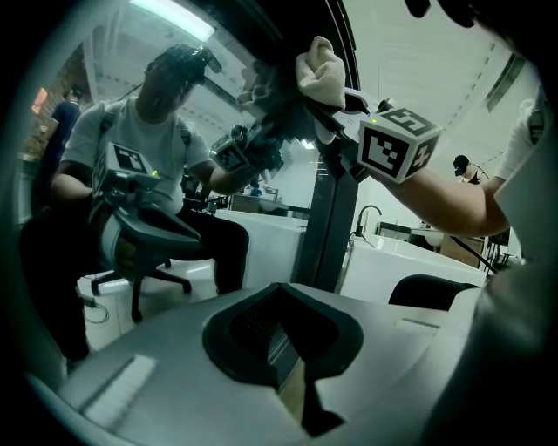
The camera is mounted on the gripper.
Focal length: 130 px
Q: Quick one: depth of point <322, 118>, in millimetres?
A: 161 mm.
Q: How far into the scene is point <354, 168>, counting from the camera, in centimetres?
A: 17.8 cm.
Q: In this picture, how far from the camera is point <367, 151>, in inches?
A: 5.0 in.
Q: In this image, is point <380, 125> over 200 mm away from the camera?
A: No.
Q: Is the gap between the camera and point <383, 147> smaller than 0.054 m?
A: No.
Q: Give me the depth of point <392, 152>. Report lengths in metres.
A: 0.100 m.
